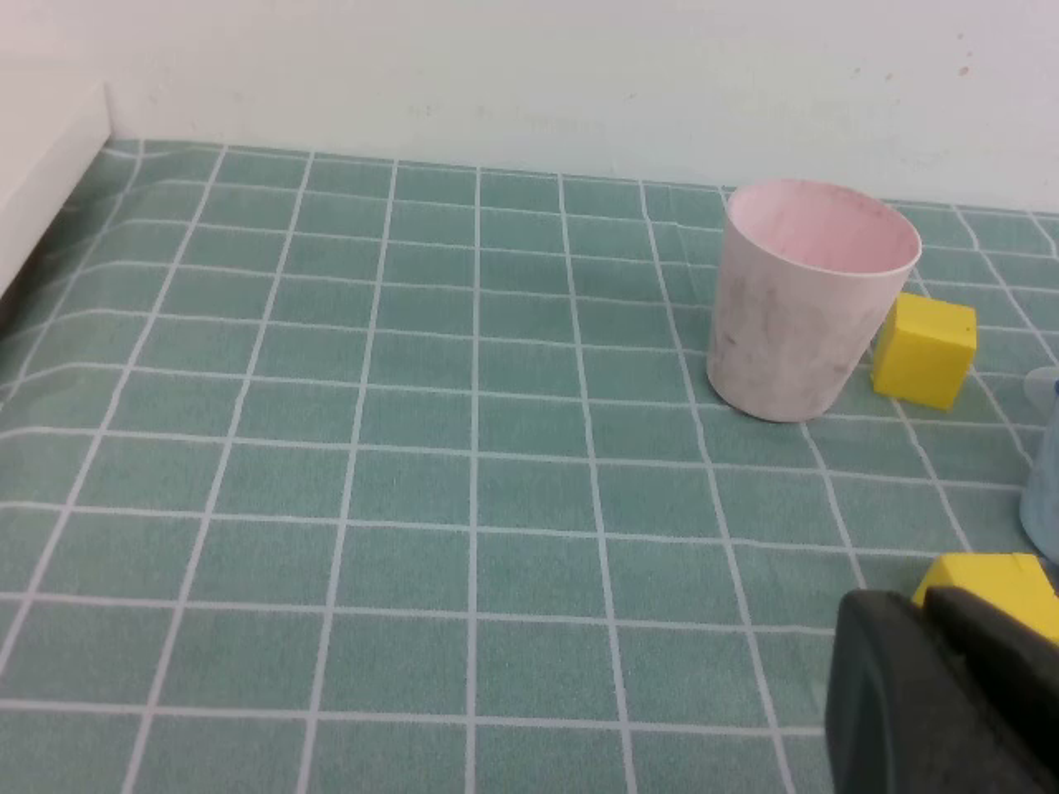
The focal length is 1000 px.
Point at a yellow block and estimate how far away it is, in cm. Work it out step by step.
Position in the image: (929, 339)
Opposite edges: (912, 401), (938, 302)
Apparent size = √((938 − 912)² + (401 − 302)²) = 102 px
True size ≈ 4.8 cm
Depth = focal length × true size ÷ apparent size = 1000 × 4.8 ÷ 102 = 47.1 cm
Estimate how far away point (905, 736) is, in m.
0.082
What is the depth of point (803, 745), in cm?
32.3
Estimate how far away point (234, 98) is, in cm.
58.4
